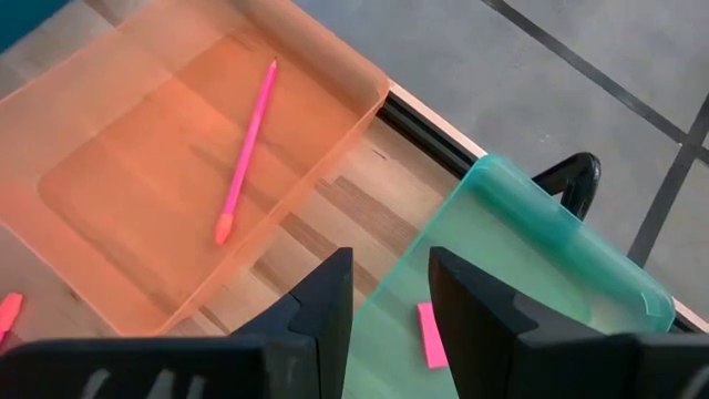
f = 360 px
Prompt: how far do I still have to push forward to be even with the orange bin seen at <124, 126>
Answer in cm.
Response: 21.9 cm

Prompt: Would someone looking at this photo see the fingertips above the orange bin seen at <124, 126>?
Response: no

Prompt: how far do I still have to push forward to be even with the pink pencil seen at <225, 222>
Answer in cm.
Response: 17.6 cm

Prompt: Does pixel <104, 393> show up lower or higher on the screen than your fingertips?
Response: lower

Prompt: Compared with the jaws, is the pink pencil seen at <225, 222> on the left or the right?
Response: left

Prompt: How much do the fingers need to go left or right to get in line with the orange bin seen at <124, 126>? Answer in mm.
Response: 218 mm to the left

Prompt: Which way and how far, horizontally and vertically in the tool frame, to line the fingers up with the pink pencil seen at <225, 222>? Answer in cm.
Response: 12.3 cm to the left, then 6.6 cm down

